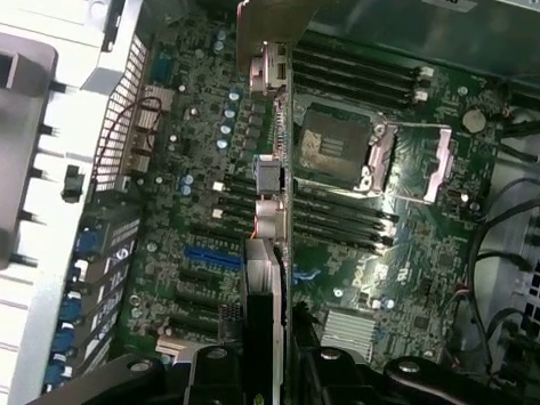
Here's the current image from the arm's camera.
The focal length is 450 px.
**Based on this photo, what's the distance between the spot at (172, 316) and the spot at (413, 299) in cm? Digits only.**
20.9

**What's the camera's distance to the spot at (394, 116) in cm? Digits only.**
38.7

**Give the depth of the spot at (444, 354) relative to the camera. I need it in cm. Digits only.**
40.6

